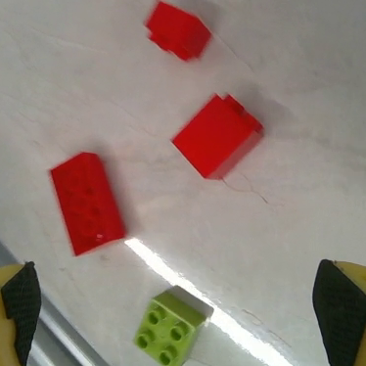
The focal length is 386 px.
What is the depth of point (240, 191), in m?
0.24
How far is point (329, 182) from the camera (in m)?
0.22
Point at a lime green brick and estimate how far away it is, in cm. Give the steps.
Position in the image: (172, 325)
Edge pixels: (143, 315), (192, 345)
Apparent size = √((192 − 143)² + (345 − 315)²) = 57 px
Actual size ≈ 3.2 cm
Depth = focal length × actual size / apparent size = 386 × 3.2 / 57 = 21.7 cm
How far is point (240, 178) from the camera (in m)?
0.24
